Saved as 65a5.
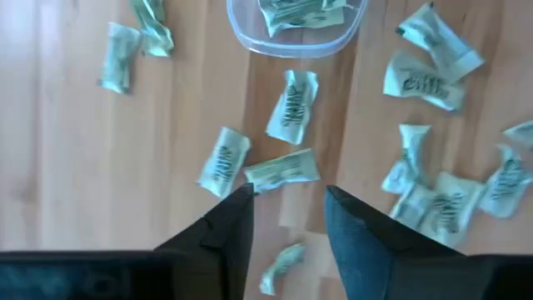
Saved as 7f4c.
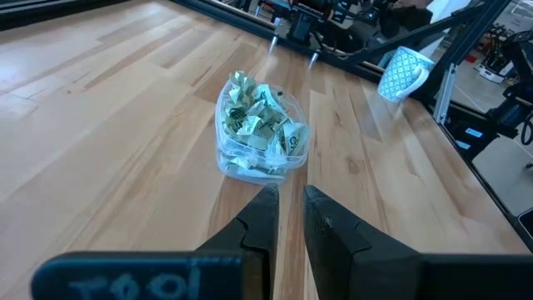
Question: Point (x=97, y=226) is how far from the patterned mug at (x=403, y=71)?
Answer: 62.3 centimetres

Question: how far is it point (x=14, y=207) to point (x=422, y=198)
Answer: 41.9 centimetres

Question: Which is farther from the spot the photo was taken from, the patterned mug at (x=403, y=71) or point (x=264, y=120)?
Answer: the patterned mug at (x=403, y=71)

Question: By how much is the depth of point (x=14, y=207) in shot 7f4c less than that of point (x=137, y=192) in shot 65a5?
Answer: 8.7 centimetres

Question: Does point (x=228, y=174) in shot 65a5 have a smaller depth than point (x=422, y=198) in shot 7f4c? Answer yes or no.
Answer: yes

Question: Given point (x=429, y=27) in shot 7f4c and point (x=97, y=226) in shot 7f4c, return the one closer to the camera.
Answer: point (x=97, y=226) in shot 7f4c

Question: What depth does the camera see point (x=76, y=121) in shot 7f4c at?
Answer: 25.8 centimetres

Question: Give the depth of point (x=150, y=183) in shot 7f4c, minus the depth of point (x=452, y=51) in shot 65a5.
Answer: 3.6 centimetres

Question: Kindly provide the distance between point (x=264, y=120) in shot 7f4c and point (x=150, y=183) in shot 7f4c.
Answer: 11.8 centimetres

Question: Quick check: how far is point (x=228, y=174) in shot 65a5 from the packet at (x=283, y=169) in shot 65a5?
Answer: 5.0 centimetres

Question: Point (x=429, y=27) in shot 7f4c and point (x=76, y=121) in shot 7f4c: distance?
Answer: 71.1 centimetres

